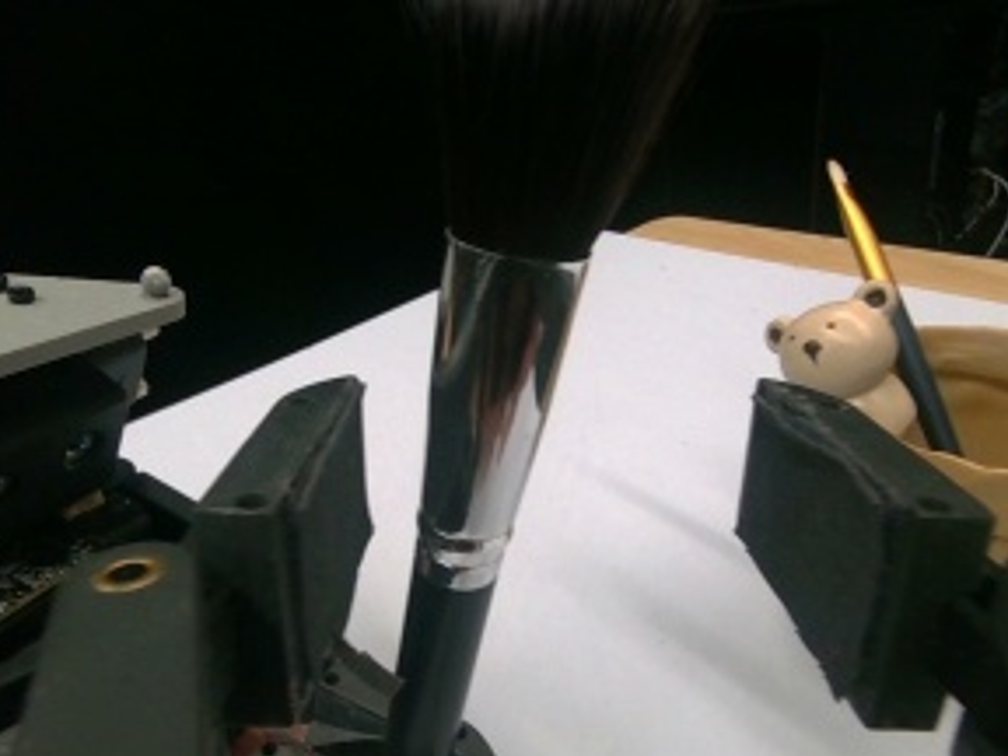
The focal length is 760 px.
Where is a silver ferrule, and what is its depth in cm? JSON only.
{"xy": [509, 295], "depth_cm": 7.3}
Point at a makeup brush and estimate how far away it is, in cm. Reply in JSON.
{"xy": [554, 166], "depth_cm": 6.3}
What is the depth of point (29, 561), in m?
0.155
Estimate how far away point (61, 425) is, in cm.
15.0
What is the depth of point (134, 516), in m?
0.174
